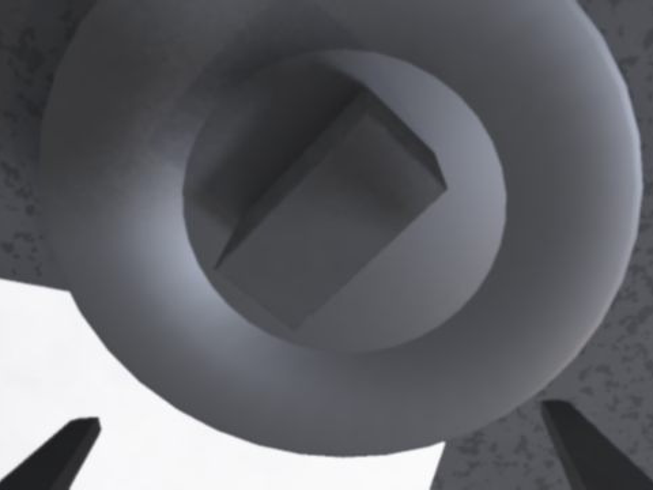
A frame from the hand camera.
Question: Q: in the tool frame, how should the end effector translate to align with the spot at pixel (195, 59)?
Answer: left by 4.6 centimeters, then up by 6.3 centimeters

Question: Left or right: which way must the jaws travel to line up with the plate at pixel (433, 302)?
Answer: right

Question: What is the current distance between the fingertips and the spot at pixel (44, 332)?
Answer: approximately 17.9 centimeters

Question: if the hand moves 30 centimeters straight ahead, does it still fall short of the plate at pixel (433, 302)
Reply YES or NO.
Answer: NO

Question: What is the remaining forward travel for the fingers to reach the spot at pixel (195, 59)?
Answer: approximately 10.5 centimeters

